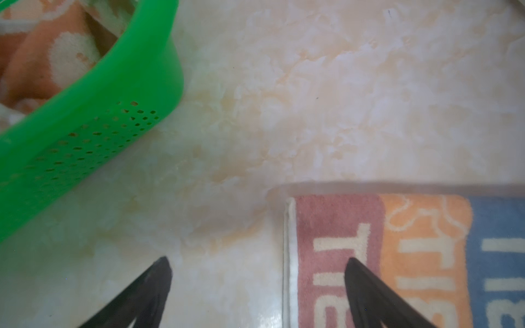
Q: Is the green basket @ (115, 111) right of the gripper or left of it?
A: left
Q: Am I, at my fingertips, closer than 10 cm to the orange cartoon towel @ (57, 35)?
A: no
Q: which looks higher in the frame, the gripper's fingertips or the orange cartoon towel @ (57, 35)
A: the orange cartoon towel @ (57, 35)
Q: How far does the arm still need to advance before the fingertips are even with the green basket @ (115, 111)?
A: 5.2 cm
